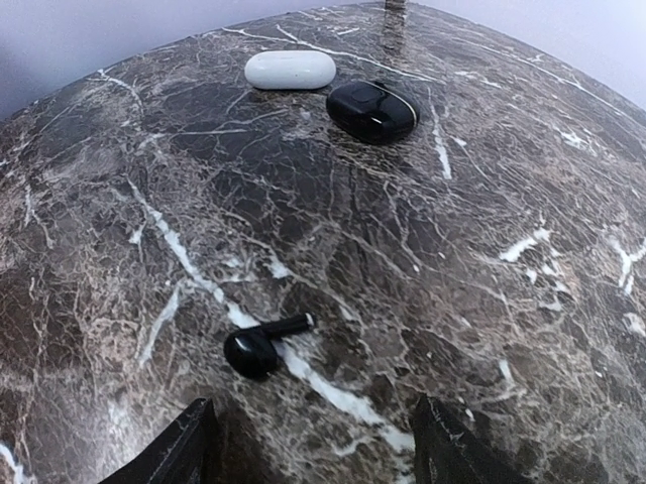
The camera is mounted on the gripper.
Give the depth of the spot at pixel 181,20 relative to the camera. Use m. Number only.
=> 0.366
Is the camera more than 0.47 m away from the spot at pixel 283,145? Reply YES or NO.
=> NO
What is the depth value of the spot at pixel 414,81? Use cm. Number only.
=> 25.1
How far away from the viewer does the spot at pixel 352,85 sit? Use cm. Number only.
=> 19.2
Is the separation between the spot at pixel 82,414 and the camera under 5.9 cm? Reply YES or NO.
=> NO
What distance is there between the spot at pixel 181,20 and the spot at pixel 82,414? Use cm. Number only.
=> 45.5
